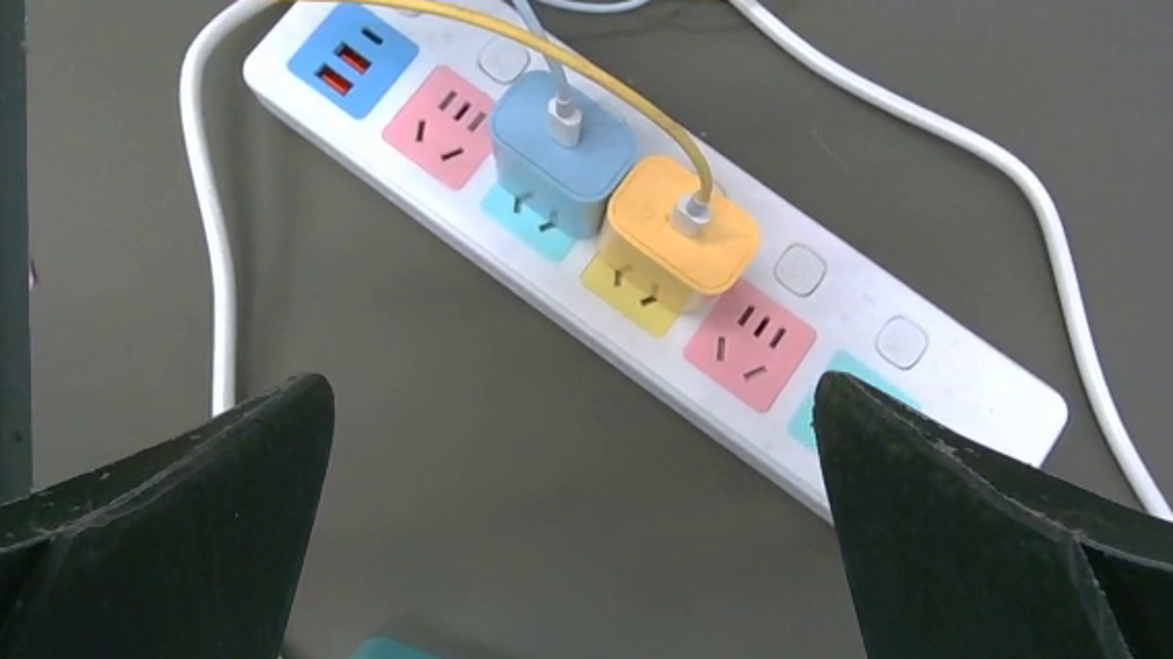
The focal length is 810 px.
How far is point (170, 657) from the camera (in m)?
0.092
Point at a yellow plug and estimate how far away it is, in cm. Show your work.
Position in the image: (684, 267)
Endpoints: (614, 192), (736, 281)
Apparent span = √((736 - 614)² + (281 - 192)²) = 151 px
True span ≈ 4.2 cm
Depth = focal length × true span / apparent span = 810 × 4.2 / 151 = 22.5 cm
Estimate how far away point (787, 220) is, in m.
0.273
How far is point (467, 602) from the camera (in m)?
0.274
